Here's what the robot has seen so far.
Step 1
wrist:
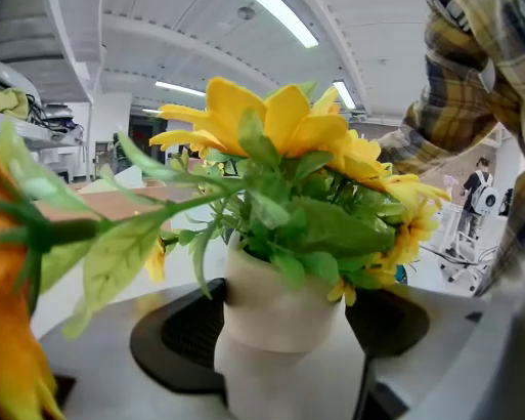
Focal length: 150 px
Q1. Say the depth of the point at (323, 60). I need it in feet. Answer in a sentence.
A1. The depth of the point at (323, 60) is 6.2 ft.

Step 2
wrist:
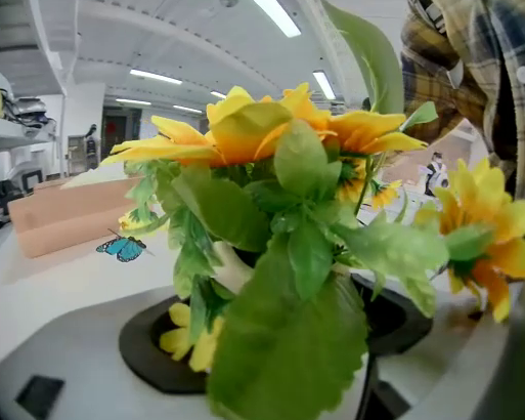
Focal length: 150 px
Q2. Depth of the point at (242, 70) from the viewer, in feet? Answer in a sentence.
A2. The estimated depth of the point at (242, 70) from the camera is 8.7 ft.

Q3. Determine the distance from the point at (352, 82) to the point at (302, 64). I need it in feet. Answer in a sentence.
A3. Between the point at (352, 82) and the point at (302, 64), the distance is 3.9 ft.

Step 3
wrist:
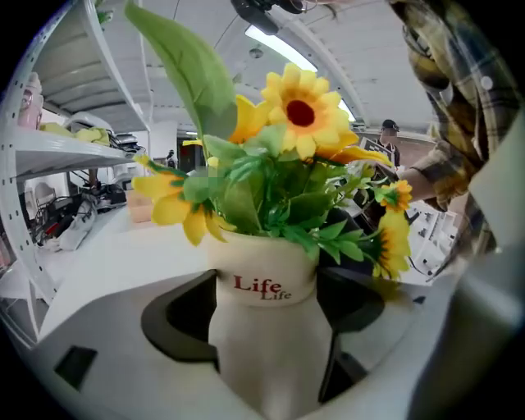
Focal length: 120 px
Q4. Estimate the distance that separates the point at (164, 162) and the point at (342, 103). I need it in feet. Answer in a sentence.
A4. The actual distance between the point at (164, 162) and the point at (342, 103) is close to 19.4 ft.

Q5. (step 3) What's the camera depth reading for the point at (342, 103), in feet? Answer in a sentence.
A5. Along the camera's viewing axis, the point at (342, 103) is 6.3 ft out.

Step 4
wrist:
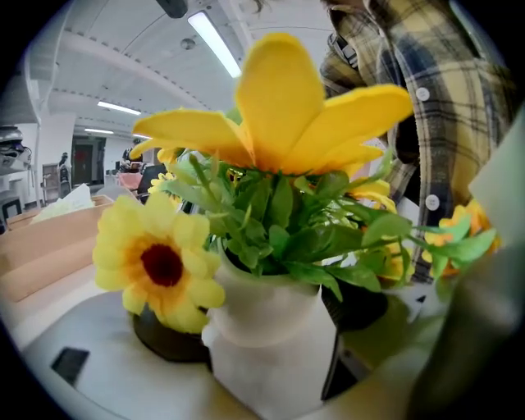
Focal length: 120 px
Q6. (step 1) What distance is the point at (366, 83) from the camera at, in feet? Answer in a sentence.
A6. The distance from the camera to the point at (366, 83) comes out to 7.0 ft.

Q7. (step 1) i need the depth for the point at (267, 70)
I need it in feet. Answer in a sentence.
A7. Along the camera's viewing axis, the point at (267, 70) is 8.3 ft out.

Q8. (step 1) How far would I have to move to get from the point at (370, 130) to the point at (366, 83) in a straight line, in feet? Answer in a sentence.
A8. The point at (366, 83) lies at a distance from the point at (370, 130) of about 5.0 ft.

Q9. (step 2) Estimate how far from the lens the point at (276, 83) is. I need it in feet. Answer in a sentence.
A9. The point at (276, 83) is at a depth of 10.9 ft.

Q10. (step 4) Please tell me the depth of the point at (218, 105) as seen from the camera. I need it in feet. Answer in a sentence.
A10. The point at (218, 105) is at a depth of 9.1 ft.

